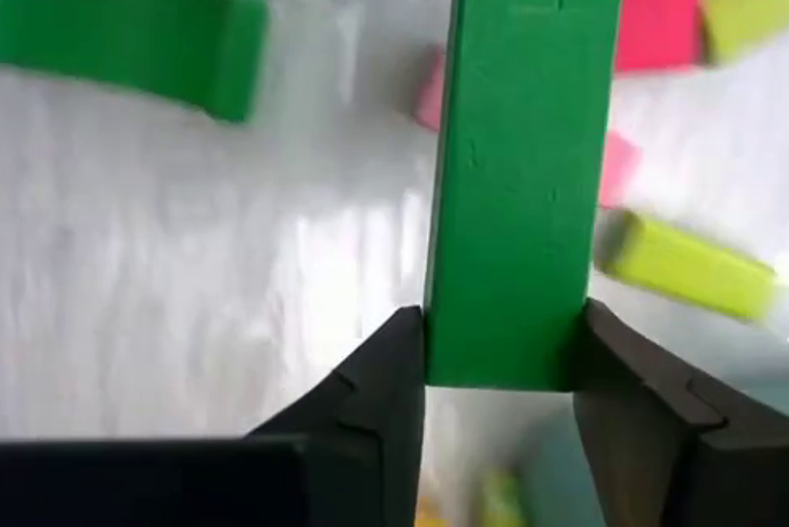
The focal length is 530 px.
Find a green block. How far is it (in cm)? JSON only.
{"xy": [533, 26], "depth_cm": 8.7}
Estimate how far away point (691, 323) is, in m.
0.23
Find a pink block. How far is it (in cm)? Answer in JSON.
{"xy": [620, 152], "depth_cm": 17.6}
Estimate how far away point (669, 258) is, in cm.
19.2
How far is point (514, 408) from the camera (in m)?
0.21
